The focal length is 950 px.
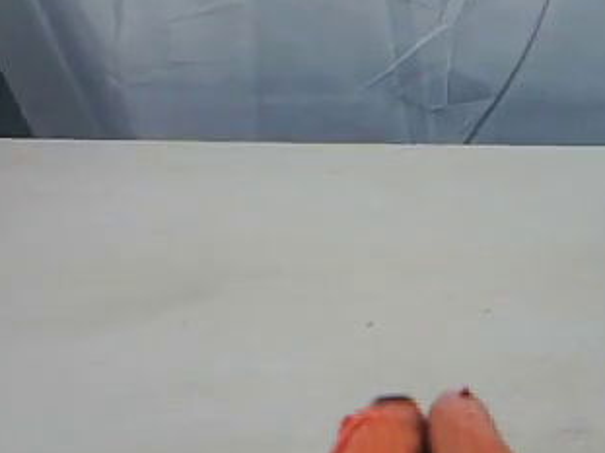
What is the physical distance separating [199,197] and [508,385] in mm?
261

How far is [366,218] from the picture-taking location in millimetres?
612

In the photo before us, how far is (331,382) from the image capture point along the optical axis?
0.463m

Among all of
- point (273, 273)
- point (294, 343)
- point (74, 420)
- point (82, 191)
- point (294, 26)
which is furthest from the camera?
point (294, 26)

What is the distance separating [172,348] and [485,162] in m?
0.303

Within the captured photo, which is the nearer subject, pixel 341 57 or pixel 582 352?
pixel 582 352

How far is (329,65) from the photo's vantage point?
0.781 metres

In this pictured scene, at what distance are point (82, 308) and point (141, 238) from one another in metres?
0.079

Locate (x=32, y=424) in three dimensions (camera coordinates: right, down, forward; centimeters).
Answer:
(-11.7, 8.7, 43.9)

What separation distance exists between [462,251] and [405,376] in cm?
13.2

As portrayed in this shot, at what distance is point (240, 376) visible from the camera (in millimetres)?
467

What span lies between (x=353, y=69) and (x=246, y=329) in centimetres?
34.2

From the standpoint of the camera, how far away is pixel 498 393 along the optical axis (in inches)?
17.79

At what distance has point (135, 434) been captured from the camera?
0.432m

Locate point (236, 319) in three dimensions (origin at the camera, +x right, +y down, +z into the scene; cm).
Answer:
(-3.4, 4.9, 51.0)

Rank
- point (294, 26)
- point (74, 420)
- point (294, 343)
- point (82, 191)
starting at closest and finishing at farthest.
point (74, 420) → point (294, 343) → point (82, 191) → point (294, 26)

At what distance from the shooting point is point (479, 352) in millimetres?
482

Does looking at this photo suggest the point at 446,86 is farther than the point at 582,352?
Yes

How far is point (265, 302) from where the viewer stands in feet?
1.721

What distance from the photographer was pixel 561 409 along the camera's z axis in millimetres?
441

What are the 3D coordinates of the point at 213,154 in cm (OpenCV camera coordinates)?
(-6.3, -5.2, 69.8)

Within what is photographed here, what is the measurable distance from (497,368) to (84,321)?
0.695ft

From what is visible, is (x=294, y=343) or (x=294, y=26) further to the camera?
(x=294, y=26)
